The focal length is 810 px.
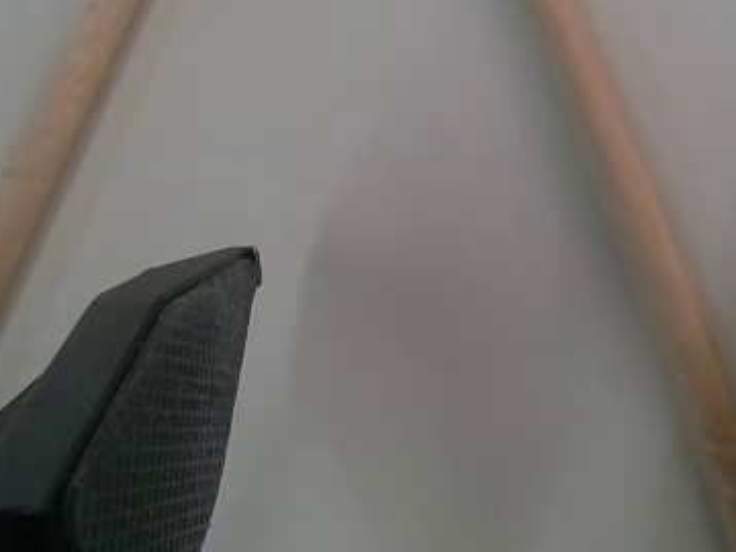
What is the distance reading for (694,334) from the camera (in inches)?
3.76

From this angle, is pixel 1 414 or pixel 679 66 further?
pixel 679 66

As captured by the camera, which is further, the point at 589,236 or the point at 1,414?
the point at 589,236

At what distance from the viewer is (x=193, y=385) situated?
0.083 meters

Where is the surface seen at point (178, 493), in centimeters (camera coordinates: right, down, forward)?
(-1.7, 2.0, 7.8)

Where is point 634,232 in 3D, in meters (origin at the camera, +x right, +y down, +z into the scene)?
(0.034, -0.006, 0.101)

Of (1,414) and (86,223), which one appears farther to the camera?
(86,223)

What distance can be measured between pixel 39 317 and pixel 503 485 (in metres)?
0.070

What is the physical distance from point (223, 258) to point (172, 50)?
2.00 inches

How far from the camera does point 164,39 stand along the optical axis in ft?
0.427

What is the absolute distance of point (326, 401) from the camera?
109mm

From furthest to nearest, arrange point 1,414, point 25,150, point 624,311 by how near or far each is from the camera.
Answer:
1. point 25,150
2. point 624,311
3. point 1,414

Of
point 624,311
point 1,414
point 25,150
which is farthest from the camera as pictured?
point 25,150

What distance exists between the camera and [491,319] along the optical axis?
105 mm

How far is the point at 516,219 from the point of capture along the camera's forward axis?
0.106m

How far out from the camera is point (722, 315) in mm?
95

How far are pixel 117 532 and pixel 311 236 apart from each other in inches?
2.22

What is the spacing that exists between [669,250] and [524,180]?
0.021 meters

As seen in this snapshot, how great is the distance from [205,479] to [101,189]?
5.7 centimetres

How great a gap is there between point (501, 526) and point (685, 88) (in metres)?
0.061

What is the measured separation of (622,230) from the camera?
0.332ft

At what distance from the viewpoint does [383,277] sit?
111 millimetres

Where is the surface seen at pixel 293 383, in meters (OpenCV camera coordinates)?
(-0.010, 0.014, 0.111)
